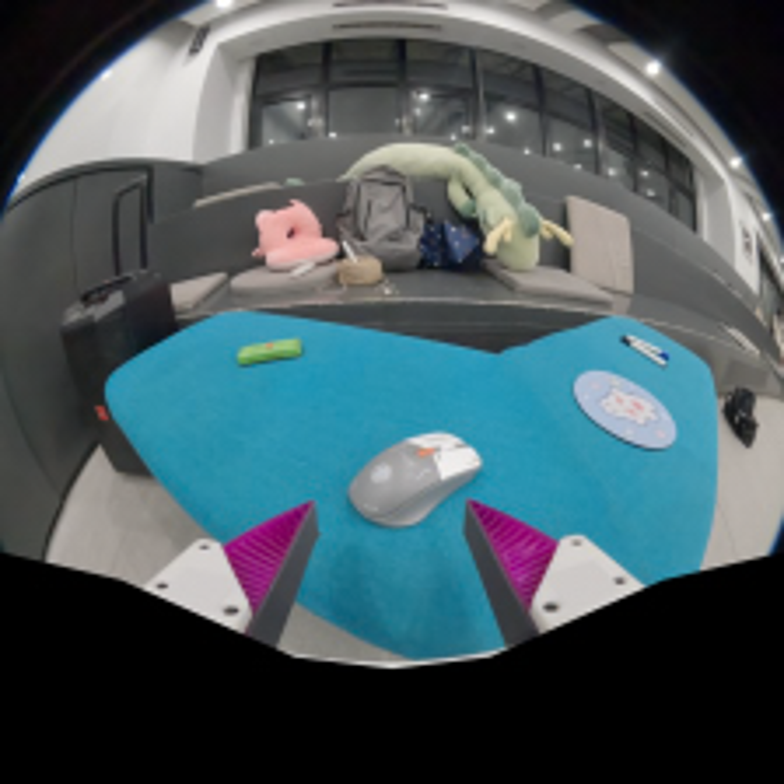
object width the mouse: 60 mm
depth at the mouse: 234 mm
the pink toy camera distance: 1071 mm
